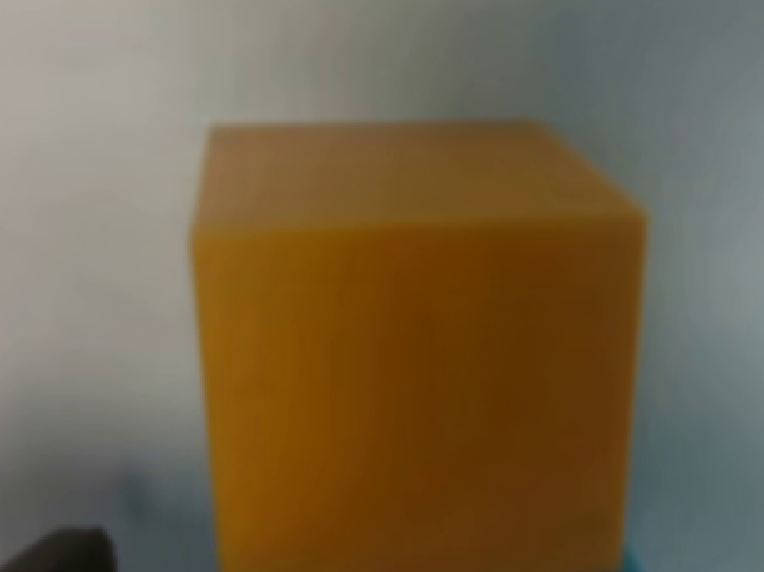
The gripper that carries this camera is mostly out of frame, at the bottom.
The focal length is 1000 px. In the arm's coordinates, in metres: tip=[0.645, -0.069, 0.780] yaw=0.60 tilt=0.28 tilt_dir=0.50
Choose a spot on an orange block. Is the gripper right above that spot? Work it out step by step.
Orange block: at (417, 291)
Going straight down, the gripper lands at: (522, 567)
Offset right in the image: about -0.013 m
Offset up in the image: about 0.040 m
Image right, in the arm's axes = (cos(yaw), sin(yaw)) = (cos(0.60), sin(0.60)) = (0.825, 0.565)
Image up, in the arm's axes = (-sin(yaw), cos(yaw)) = (-0.565, 0.825)
Move = offset right * image right + offset up * image up = -0.013 * (0.825, 0.565) + 0.040 * (-0.565, 0.825) = (-0.033, 0.026) m
Goal = tip + move = (0.645, -0.069) + (-0.033, 0.026) = (0.612, -0.043) m
Distance to move = sqrt((-0.033)^2 + 0.026^2) = 0.042 m
Lined up (within 0.02 m)? 0.042 >= 0.02, so no
